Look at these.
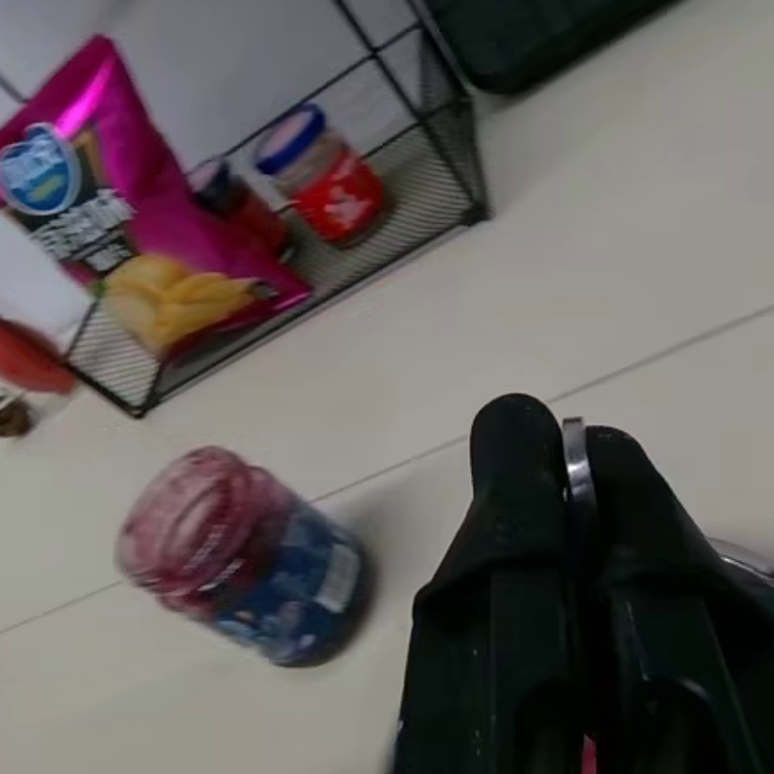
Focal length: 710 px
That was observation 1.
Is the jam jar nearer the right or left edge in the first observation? left
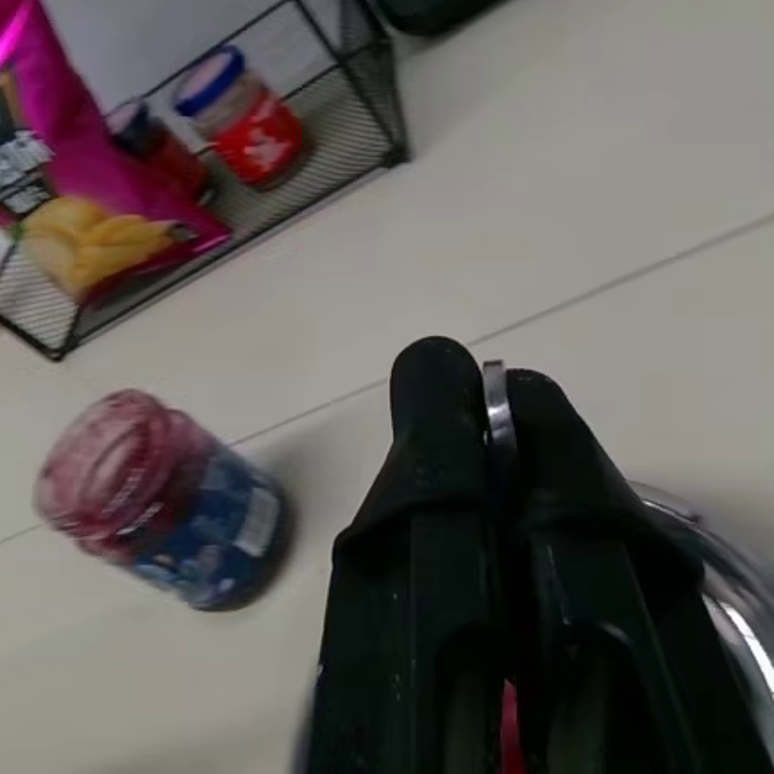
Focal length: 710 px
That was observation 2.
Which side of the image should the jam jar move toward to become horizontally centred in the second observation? right
